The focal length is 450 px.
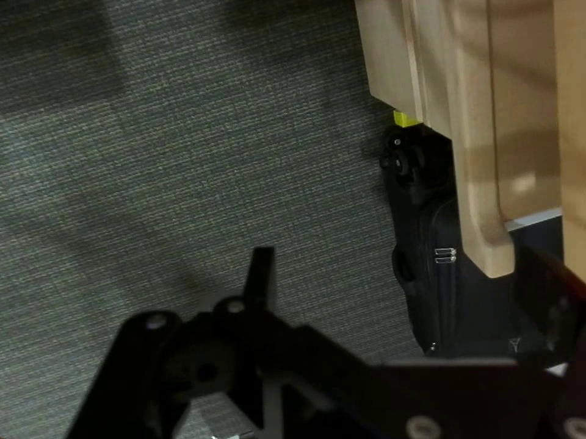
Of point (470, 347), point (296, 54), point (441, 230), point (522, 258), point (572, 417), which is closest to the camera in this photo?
point (572, 417)

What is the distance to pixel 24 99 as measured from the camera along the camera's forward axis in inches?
34.40

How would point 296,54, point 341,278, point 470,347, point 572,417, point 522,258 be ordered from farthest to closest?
point 341,278 > point 470,347 > point 296,54 > point 522,258 > point 572,417

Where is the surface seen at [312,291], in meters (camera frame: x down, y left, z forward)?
(0.180, -0.049, 1.112)

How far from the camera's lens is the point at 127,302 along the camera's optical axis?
1068 mm

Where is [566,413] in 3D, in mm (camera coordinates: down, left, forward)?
(32, -45, 71)

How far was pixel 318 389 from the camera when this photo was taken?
0.081 meters

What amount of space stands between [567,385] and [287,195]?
3.064ft

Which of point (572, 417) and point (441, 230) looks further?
point (441, 230)

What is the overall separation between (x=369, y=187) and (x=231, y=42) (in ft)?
1.398

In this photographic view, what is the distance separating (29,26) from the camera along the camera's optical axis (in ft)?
2.718

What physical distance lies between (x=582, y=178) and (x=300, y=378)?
0.601 feet

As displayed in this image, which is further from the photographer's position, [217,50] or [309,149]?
[309,149]

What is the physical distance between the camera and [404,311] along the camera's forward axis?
3.836 feet

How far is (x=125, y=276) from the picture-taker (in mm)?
1040

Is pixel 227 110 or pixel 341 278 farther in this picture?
pixel 341 278

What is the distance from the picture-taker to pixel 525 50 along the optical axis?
0.238 m

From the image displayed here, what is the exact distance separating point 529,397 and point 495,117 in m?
0.203

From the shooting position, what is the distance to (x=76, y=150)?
0.920 metres

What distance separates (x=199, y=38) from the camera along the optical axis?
2.832 feet

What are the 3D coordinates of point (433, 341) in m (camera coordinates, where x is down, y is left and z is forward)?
(0.271, -0.311, 0.974)

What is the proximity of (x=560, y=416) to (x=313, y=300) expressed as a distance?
3.498 feet

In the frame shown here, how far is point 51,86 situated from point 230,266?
51.2 centimetres
